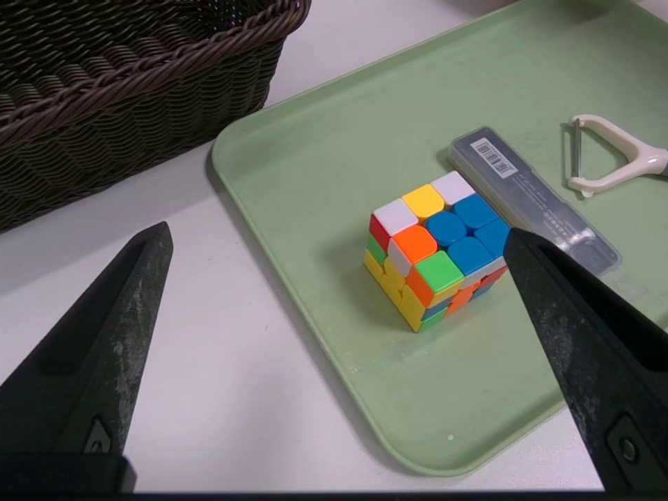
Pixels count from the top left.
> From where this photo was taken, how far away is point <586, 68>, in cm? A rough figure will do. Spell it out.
thirty-seven centimetres
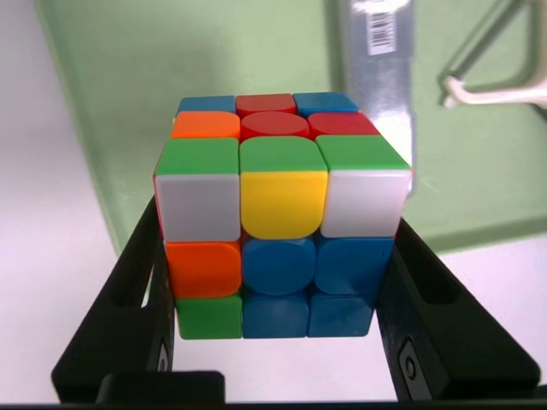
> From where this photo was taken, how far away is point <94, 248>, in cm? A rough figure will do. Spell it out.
twenty-two centimetres
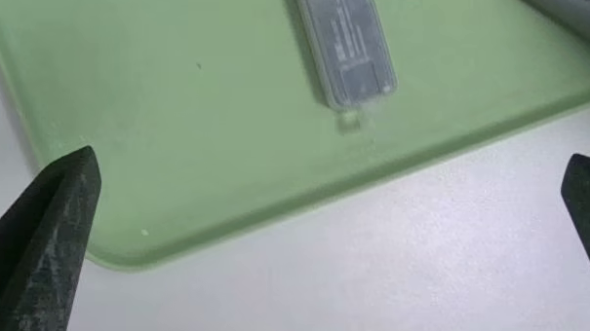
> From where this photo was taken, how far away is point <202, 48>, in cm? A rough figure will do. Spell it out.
thirty-two centimetres
